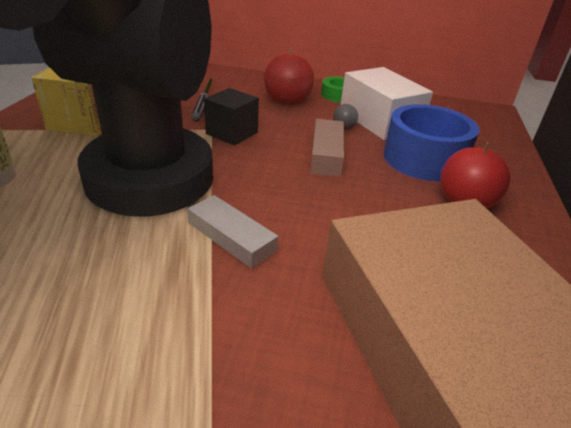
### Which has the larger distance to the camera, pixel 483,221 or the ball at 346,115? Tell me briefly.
the ball at 346,115

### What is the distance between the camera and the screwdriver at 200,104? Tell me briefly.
Roughly 57.7 cm.

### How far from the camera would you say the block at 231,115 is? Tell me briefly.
Its depth is about 49.7 cm.

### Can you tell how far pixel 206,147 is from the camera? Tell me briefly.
Roughly 43.8 cm.

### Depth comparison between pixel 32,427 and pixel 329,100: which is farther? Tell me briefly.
Pixel 329,100 is farther.

